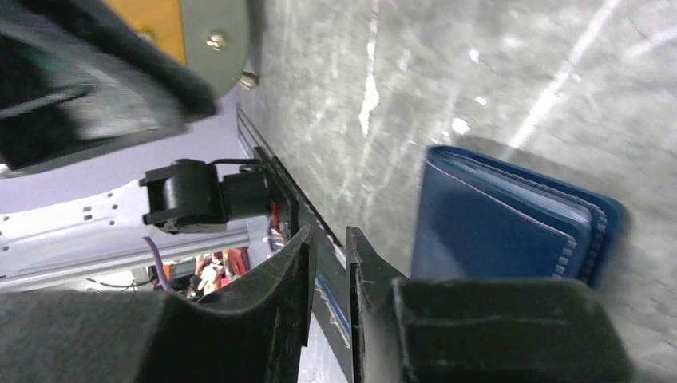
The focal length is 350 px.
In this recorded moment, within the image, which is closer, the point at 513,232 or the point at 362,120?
the point at 513,232

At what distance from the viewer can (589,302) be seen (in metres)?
0.032

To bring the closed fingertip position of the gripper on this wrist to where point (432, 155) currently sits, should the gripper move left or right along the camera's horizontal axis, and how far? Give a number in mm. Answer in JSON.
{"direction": "right", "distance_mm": 43}

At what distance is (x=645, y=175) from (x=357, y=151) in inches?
6.78

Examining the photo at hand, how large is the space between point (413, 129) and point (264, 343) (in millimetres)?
144

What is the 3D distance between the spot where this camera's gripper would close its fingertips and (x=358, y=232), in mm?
22

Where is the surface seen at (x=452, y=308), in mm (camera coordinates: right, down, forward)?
(10, 11, 32)

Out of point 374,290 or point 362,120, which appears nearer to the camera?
point 374,290

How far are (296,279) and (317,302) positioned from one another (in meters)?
0.284

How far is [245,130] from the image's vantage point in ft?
2.164

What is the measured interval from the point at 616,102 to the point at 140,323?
4.70 inches

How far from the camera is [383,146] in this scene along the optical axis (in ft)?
0.694

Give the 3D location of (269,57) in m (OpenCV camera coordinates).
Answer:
(-0.094, -0.165, 0.429)

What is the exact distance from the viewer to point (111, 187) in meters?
0.654

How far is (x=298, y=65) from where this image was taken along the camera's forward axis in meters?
0.335

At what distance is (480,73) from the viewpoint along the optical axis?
5.39 inches

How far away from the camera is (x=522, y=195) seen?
11.3cm

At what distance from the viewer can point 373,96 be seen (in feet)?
0.706

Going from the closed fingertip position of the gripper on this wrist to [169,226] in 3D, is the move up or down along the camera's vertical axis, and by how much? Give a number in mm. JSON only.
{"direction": "down", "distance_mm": 23}

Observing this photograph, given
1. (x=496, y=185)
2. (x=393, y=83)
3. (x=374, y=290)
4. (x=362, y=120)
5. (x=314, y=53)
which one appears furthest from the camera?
(x=314, y=53)

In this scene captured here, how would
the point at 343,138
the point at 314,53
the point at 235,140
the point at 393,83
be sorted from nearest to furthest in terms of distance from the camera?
the point at 393,83
the point at 343,138
the point at 314,53
the point at 235,140

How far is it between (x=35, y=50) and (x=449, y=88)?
16.0 centimetres

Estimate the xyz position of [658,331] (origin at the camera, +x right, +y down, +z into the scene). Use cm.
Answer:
(8.6, 3.9, 9.4)

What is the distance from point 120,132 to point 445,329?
0.140m

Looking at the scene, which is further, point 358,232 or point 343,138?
point 343,138

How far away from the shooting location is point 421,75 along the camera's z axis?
0.169 meters

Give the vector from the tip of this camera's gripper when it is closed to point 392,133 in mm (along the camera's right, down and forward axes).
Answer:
(33, -51, 51)
